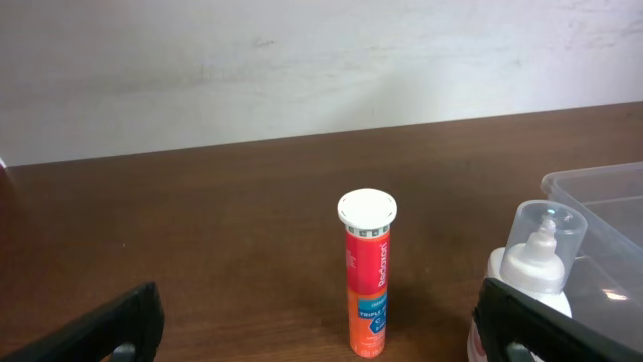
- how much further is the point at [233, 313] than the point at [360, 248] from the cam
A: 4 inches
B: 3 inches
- A: 4 inches
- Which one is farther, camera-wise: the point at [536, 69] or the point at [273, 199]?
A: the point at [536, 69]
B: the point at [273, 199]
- A: the point at [536, 69]
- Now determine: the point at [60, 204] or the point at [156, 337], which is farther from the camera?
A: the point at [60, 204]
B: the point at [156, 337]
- A: the point at [60, 204]
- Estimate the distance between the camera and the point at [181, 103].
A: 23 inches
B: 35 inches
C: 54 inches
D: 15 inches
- A: 23 inches
